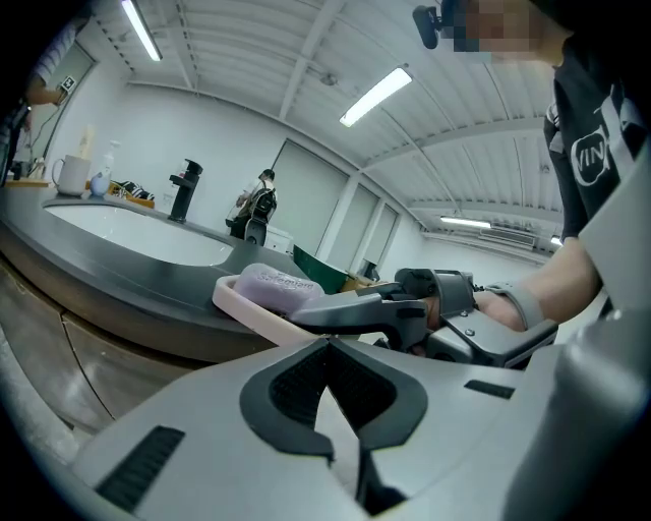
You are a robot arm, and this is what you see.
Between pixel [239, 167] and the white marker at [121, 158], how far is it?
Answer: No white marker in view.
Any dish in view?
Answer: Yes.
